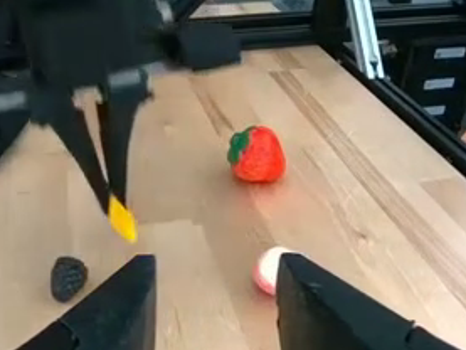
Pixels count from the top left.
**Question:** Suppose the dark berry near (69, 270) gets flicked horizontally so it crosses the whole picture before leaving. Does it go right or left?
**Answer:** right

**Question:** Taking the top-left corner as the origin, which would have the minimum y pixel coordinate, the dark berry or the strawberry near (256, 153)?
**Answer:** the strawberry

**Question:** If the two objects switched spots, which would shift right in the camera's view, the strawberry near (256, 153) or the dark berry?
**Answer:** the dark berry

